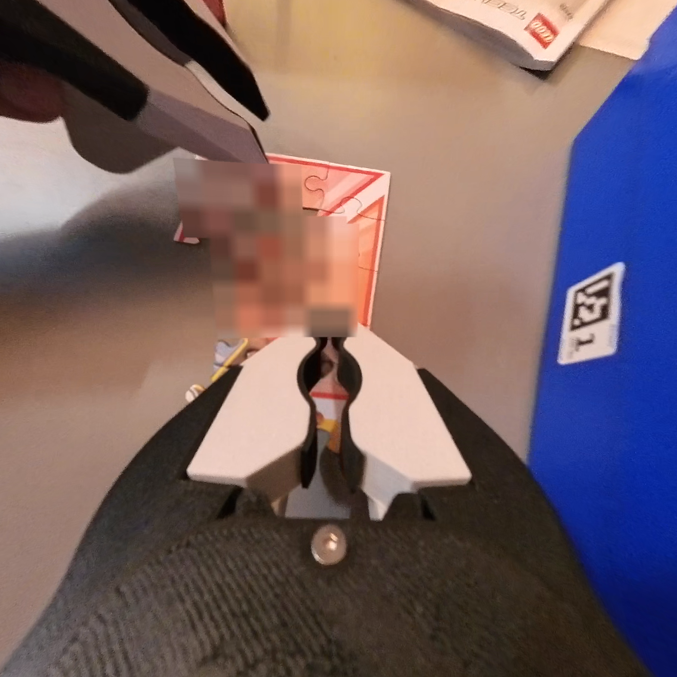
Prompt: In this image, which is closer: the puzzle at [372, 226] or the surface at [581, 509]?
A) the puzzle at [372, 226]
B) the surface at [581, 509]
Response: B

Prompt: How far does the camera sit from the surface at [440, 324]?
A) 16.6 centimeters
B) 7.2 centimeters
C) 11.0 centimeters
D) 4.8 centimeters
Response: A

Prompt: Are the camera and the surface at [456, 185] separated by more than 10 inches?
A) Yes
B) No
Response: B

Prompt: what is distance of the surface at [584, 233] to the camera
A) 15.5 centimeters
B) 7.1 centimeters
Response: A

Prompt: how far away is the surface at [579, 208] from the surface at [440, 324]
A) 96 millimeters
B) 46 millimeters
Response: A

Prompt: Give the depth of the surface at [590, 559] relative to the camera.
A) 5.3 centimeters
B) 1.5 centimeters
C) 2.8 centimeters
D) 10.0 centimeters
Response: D

